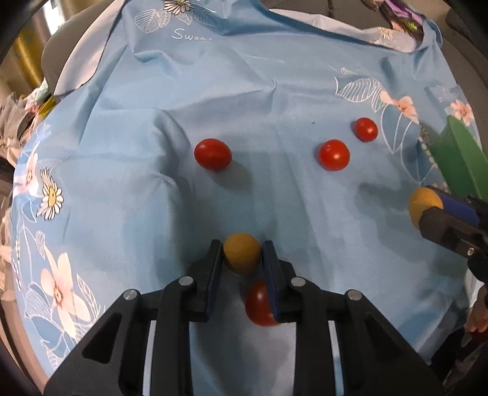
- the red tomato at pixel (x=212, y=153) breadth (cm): 2.9
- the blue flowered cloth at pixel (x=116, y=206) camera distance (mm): 120
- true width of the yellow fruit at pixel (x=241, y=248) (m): 0.022
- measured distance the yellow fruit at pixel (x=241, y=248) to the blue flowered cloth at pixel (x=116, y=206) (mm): 101
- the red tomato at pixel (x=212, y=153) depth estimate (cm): 13.8
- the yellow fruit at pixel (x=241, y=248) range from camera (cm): 10.8
